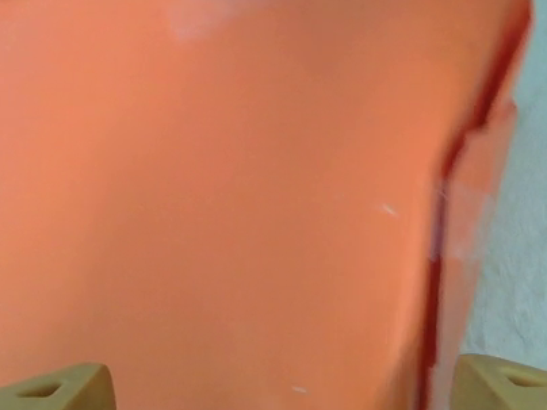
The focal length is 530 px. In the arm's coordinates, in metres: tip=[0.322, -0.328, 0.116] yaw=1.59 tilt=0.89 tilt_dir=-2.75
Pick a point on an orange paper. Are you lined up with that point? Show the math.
Orange paper: at (220, 195)
Going straight down, the gripper lands at: (327, 382)
Offset right in the image ≈ -0.029 m
Offset up in the image ≈ 0.048 m
Image right, in the arm's axes = (cos(yaw), sin(yaw)) = (cos(1.59), sin(1.59)) = (-0.019, 1.000)
Image up, in the arm's axes = (-sin(yaw), cos(yaw)) = (-1.000, -0.019)
Move = offset right × image right + offset up × image up = -0.029 × (-0.019, 1.000) + 0.048 × (-1.000, -0.019) = (-0.047, -0.030) m
Goal = tip + move = (0.322, -0.328) + (-0.047, -0.030) = (0.275, -0.358) m
Length of the move = √((-0.047)² + (-0.030)²) = 0.056 m
Lined up (within 0.02 m)? 0.056 ≥ 0.02, so no
